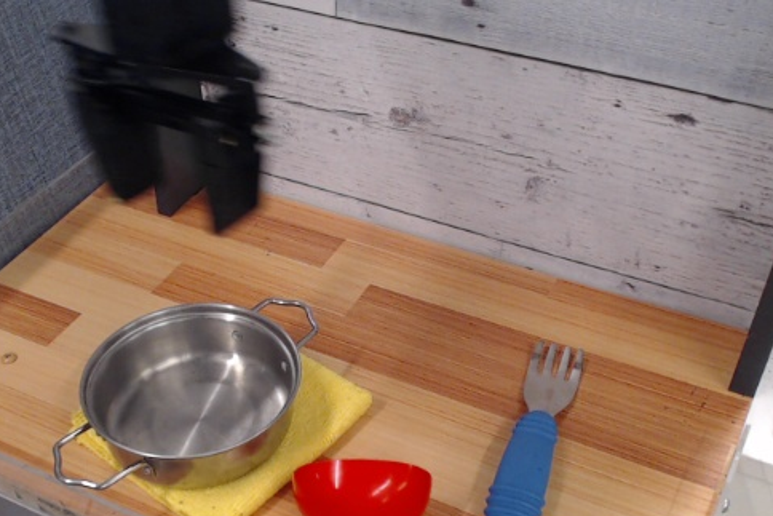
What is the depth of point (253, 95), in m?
0.35
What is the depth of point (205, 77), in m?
0.35
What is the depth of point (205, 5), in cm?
36.2
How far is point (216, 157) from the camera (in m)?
0.36
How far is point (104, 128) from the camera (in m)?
0.40
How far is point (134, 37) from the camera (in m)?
0.35
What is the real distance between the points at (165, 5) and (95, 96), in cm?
5.7
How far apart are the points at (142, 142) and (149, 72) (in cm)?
5.9
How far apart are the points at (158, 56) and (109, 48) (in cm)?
3.4
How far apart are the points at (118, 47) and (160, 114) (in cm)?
3.0
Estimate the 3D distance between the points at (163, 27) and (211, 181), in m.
0.06
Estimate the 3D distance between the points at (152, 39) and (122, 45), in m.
0.02
